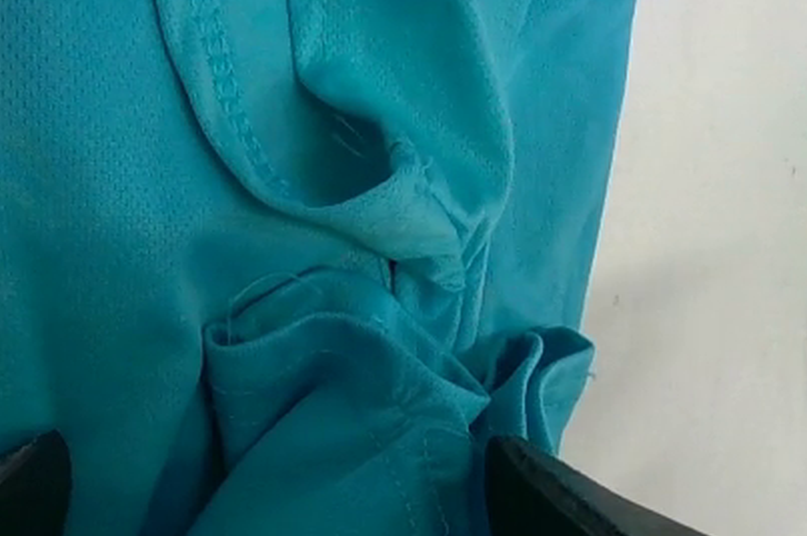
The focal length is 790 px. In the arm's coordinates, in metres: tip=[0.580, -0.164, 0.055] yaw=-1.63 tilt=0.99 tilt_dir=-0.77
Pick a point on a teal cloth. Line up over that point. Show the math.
Teal cloth: pixel (297, 111)
Where the gripper would land: (277, 449)
Offset right in the picture ≈ 0.025 m
Offset up in the picture ≈ 0.066 m
Picture right, in the arm's axes = (cos(yaw), sin(yaw)) = (cos(-1.63), sin(-1.63)) = (-0.059, -0.998)
Picture up, in the arm's axes = (-sin(yaw), cos(yaw)) = (0.998, -0.059)
Move = offset right × picture right + offset up × picture up = 0.025 × (-0.059, -0.998) + 0.066 × (0.998, -0.059) = (0.064, -0.029) m
Target = tip + move = (0.580, -0.164) + (0.064, -0.029) = (0.644, -0.193) m
Length of the move = √(0.064² + (-0.029)²) = 0.070 m
Lined up to begin with (within 0.02 m)? 0.070 ≥ 0.02, so no
